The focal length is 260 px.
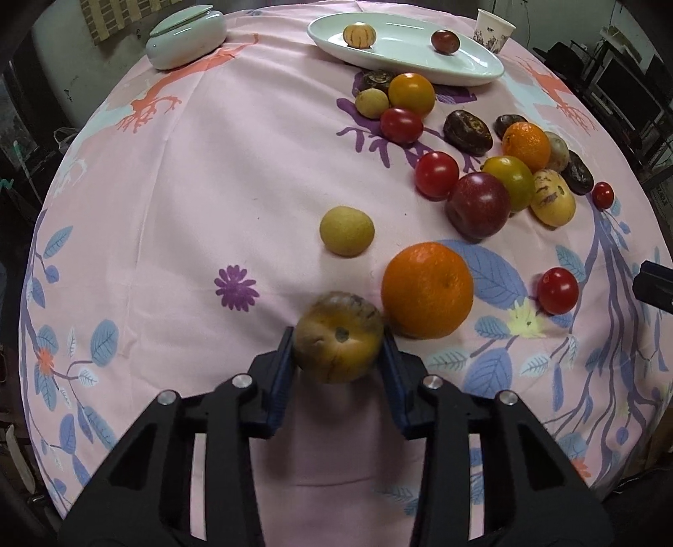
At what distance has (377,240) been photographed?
0.148m

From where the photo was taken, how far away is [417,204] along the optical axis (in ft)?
0.521

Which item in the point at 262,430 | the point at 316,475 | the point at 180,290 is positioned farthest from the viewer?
the point at 180,290

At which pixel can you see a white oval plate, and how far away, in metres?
(462, 67), 0.237 metres

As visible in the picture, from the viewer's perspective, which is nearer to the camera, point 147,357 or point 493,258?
point 147,357

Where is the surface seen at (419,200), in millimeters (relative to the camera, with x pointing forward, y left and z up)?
(160, -54, 45)

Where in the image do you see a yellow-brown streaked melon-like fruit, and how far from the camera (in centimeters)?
[338,336], 10.3 centimeters

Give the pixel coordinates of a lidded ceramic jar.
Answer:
(187, 37)

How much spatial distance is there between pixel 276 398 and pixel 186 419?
0.032 meters

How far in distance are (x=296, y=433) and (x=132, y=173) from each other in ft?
0.781

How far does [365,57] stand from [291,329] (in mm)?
241

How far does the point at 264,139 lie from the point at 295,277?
115mm

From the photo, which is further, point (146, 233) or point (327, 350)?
point (146, 233)

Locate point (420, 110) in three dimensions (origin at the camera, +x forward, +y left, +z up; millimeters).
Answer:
(167, -65, 122)

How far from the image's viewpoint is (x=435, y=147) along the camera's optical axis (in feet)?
0.582

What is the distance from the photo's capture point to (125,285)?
0.430 ft

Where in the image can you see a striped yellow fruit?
(359, 34)

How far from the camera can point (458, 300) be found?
0.336 feet

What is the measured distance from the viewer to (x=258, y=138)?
17.7 cm

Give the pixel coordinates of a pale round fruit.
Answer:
(346, 230)

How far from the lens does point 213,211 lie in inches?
6.01

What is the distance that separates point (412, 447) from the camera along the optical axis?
104 mm

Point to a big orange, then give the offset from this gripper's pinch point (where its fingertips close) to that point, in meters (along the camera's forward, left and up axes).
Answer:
[427, 290], offset (-0.028, -0.038, 0.025)
